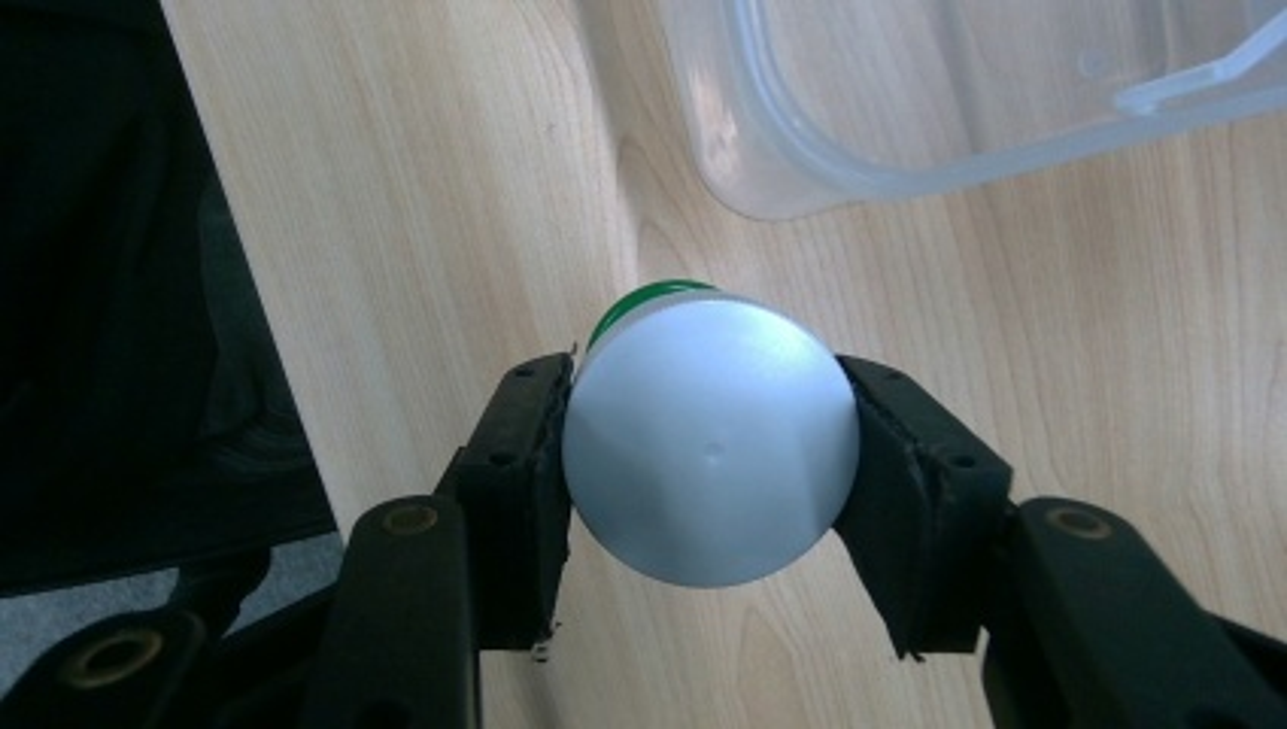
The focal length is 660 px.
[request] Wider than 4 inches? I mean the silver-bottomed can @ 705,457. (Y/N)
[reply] N
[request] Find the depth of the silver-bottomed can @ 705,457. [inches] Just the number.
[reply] 3.4
